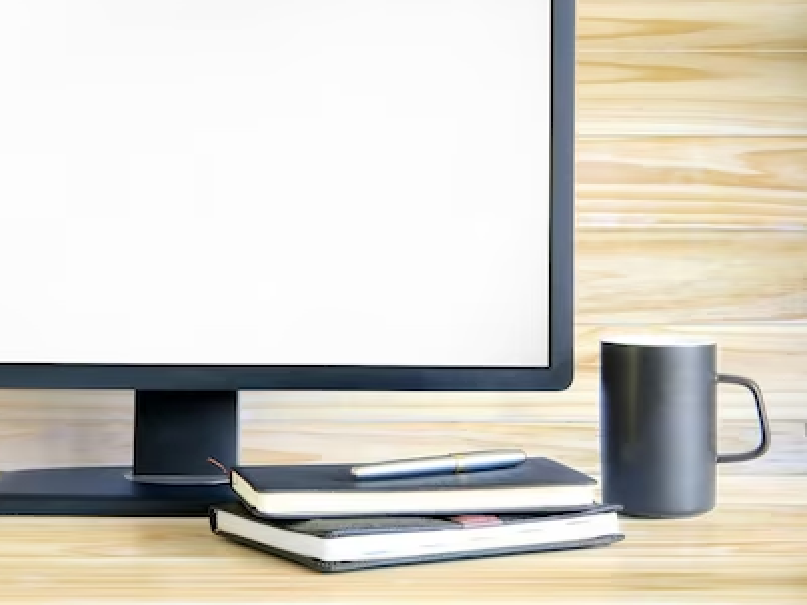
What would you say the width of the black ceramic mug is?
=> About 0.11m.
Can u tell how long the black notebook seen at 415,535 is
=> About 0.24m.
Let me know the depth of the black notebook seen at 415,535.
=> About 1.20m.
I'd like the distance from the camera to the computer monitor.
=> About 1.36m.
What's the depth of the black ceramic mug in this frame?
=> About 1.31m.
